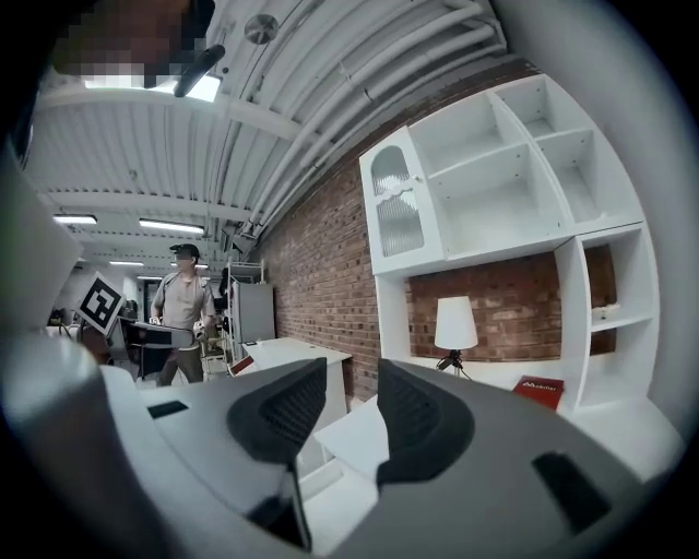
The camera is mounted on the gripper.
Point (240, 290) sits 203.7 centimetres from the camera.
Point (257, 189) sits 216.3 centimetres from the camera.
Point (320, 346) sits 151.5 centimetres from the camera.
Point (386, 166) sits 66.6 centimetres from the camera.
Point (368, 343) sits 111.4 centimetres from the camera.
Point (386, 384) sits 9.7 centimetres from the camera.
